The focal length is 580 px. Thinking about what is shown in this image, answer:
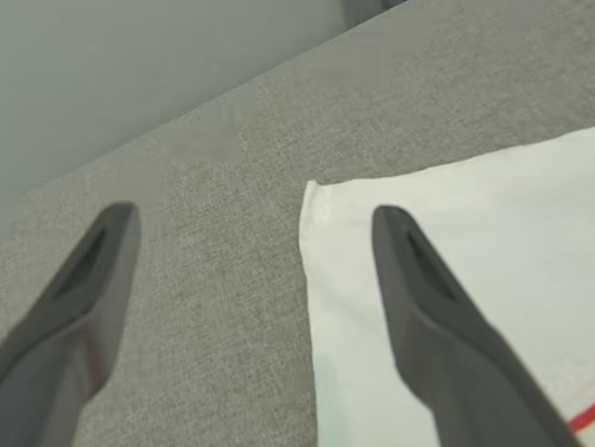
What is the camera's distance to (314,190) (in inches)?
9.47

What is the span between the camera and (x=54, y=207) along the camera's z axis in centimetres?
30.4

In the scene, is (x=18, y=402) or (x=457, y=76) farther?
(x=457, y=76)

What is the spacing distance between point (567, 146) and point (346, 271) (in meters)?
0.091

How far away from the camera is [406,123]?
0.834ft

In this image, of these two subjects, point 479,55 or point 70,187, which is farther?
point 70,187

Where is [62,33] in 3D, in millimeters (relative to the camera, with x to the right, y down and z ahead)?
(-224, -182, 526)

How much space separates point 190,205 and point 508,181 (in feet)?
0.438

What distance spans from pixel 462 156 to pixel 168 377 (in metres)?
0.143

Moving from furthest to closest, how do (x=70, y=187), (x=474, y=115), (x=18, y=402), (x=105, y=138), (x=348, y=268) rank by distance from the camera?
(x=105, y=138) → (x=70, y=187) → (x=474, y=115) → (x=348, y=268) → (x=18, y=402)

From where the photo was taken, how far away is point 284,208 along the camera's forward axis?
0.248m

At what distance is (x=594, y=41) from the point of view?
251 mm

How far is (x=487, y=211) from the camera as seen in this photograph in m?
0.215

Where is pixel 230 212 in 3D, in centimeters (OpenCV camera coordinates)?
(-2.9, -0.5, 25.4)

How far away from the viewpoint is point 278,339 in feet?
0.712

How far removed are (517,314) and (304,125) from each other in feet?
0.415

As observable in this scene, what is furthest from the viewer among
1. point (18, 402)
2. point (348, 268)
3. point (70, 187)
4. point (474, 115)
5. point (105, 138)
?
point (105, 138)

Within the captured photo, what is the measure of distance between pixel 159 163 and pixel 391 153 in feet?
0.390

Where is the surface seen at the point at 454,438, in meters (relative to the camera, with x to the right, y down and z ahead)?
(0.020, 0.027, 0.077)

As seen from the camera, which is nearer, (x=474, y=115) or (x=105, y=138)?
(x=474, y=115)

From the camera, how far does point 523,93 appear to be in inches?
9.65

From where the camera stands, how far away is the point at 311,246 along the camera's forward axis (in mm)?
226

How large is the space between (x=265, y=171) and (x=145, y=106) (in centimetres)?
41.2
